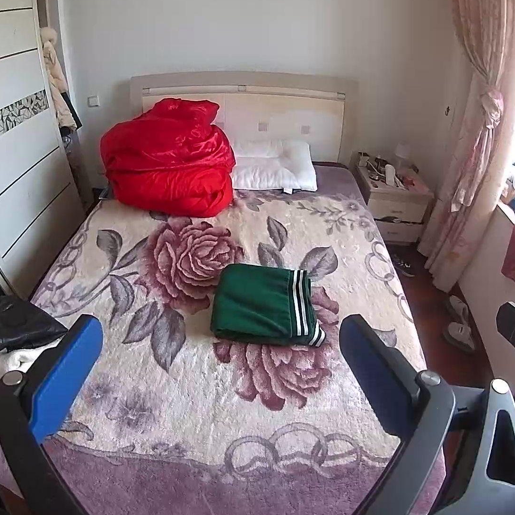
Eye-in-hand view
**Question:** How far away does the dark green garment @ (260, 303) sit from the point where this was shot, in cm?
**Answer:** 86.0

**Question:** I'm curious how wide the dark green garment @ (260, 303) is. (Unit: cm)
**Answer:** 30.7

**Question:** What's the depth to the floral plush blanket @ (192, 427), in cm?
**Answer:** 62.7

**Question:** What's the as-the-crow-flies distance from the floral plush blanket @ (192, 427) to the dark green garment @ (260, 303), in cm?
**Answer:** 41.3

